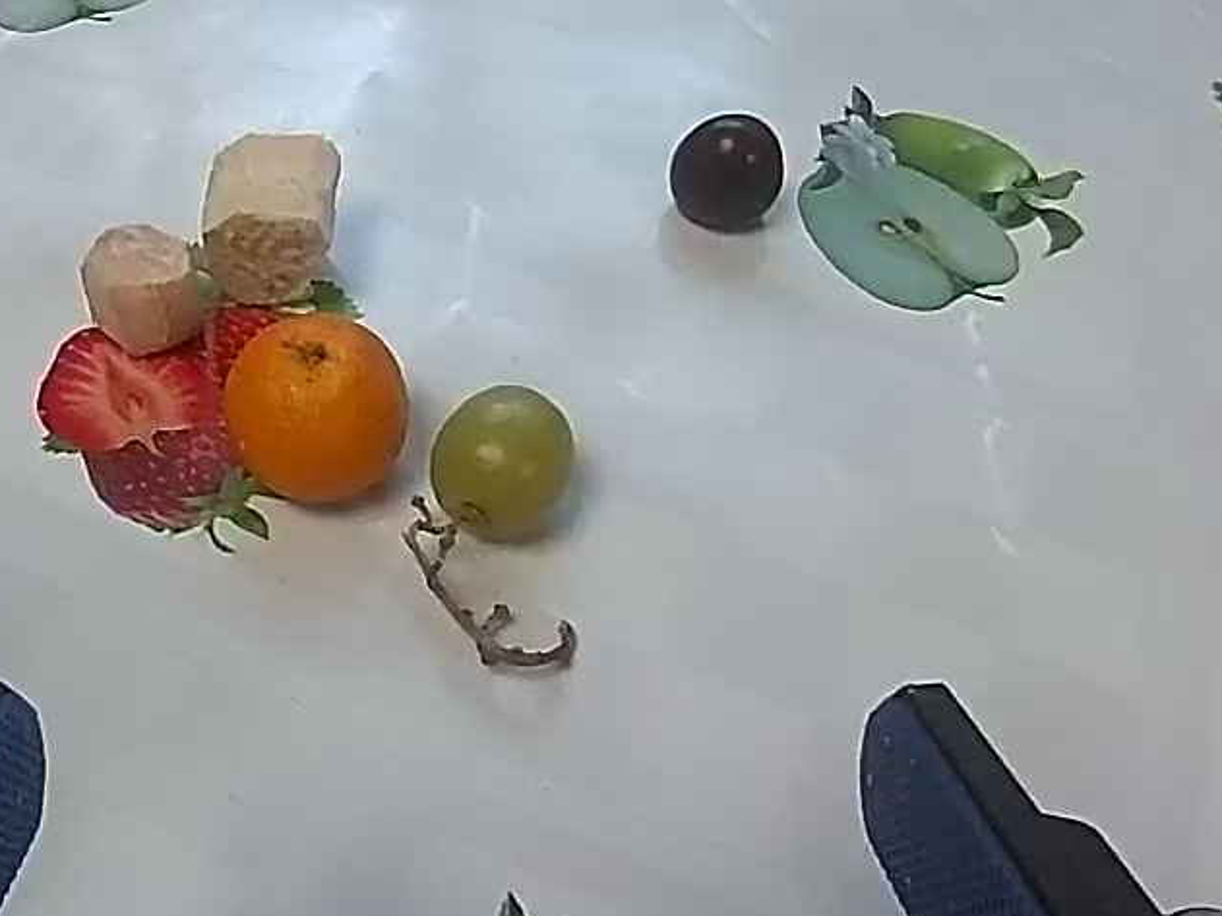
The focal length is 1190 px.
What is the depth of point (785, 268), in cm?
27.7
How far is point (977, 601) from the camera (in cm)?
21.4
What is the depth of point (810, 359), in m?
0.257
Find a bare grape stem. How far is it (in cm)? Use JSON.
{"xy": [488, 630], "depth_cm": 20.7}
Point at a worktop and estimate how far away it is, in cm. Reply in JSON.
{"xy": [607, 49], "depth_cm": 33.9}
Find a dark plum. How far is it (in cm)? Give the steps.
Location: (729, 169)
Edge pixels: (727, 113), (727, 235)
Size in the image = 235 - 113 = 122 px
Physical size ≈ 2.9 cm
Distance = focal length * physical size / size in the image = 1190 * 2.9 / 122 = 28.3 cm
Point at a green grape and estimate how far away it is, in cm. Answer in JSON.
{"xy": [500, 465], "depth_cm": 21.1}
